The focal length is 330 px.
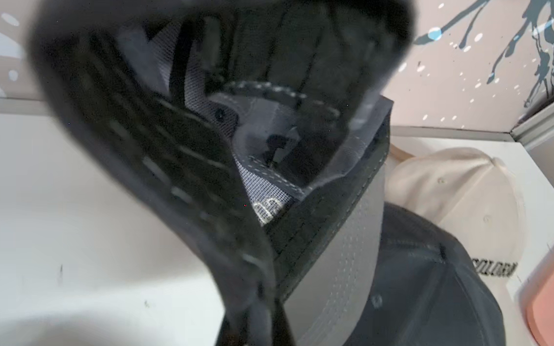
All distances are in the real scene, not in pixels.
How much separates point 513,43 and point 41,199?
677 mm

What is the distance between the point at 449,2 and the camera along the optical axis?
42.8 centimetres

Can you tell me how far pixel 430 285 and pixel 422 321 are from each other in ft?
0.08

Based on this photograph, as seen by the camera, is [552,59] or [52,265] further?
[552,59]

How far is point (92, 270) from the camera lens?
10.74 inches

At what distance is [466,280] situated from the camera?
271 millimetres

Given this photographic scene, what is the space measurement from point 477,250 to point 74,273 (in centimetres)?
40.2

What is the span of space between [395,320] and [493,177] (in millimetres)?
241

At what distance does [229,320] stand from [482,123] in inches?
30.16

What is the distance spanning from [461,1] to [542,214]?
38.9 cm

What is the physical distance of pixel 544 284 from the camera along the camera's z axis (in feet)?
1.66

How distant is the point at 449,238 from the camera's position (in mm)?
294

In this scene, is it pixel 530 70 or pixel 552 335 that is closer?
pixel 552 335

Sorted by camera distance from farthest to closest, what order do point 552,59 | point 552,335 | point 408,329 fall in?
point 552,59, point 552,335, point 408,329

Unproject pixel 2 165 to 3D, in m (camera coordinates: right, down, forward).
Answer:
(-0.249, -0.006, 0.277)

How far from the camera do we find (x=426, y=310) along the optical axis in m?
0.25

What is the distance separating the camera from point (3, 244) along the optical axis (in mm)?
253

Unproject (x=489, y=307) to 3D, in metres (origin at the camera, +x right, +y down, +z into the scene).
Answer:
(0.157, 0.092, 0.275)

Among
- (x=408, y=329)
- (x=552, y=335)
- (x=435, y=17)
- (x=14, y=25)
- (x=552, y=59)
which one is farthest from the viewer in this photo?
(x=552, y=59)

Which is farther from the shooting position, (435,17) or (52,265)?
(435,17)

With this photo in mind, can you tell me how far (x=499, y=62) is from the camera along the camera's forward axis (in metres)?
0.57

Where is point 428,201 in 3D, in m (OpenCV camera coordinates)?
(0.171, 0.028, 0.400)

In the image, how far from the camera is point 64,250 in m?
0.27
